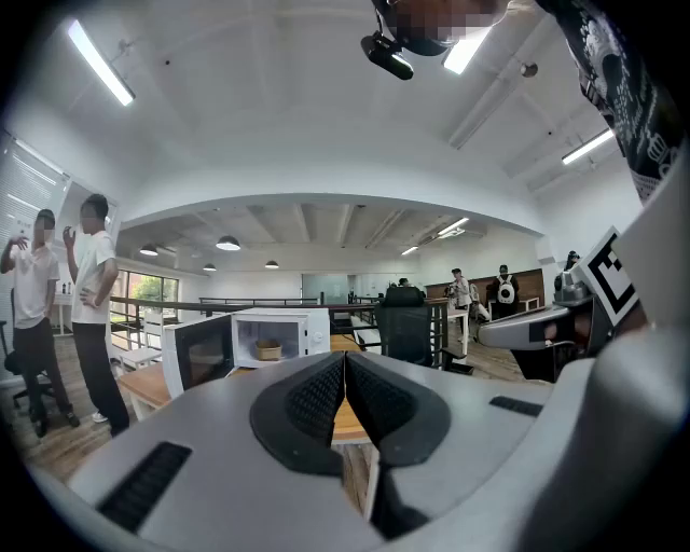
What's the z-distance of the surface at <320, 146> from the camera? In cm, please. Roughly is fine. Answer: 161 centimeters.
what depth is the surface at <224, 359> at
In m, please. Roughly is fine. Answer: 0.50 meters.
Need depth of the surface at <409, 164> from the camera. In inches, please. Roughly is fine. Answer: 69 inches.
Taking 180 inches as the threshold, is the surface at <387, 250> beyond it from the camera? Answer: Yes.
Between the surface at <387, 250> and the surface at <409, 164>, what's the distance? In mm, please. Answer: 4054 millimeters.
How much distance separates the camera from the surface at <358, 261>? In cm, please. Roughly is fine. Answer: 554 centimeters.
